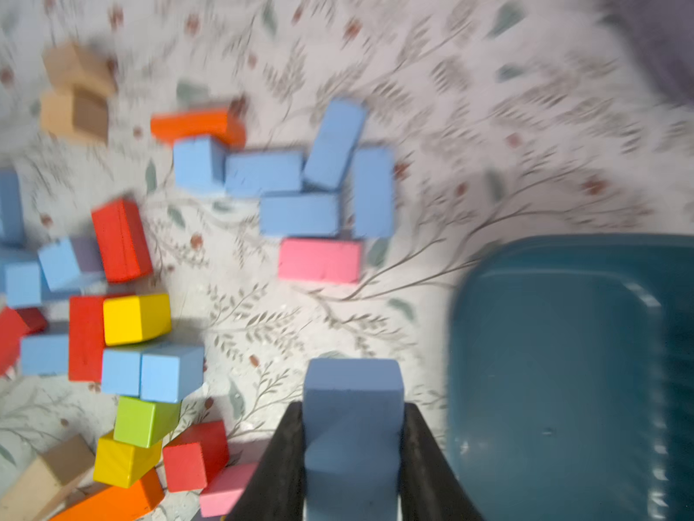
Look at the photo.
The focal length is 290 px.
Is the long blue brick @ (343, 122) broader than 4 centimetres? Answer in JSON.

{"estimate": false}

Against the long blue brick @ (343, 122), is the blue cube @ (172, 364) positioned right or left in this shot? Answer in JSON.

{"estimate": "left"}

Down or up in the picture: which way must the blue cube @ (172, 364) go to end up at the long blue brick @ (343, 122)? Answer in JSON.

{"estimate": "up"}

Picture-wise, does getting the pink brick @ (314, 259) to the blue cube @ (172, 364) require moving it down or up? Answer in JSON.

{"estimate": "down"}

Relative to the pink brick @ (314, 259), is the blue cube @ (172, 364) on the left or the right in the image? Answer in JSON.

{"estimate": "left"}

